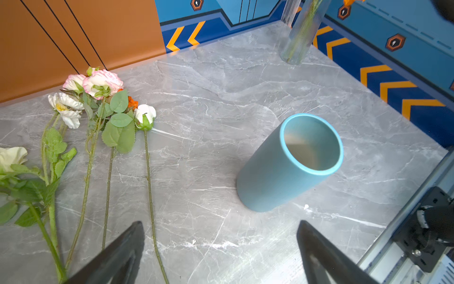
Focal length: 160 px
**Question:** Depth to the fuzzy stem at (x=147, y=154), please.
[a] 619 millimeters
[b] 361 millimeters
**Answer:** b

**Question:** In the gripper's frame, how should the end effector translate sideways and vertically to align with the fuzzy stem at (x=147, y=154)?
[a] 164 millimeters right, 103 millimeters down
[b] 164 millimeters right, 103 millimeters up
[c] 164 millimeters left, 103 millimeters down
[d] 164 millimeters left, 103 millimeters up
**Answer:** c

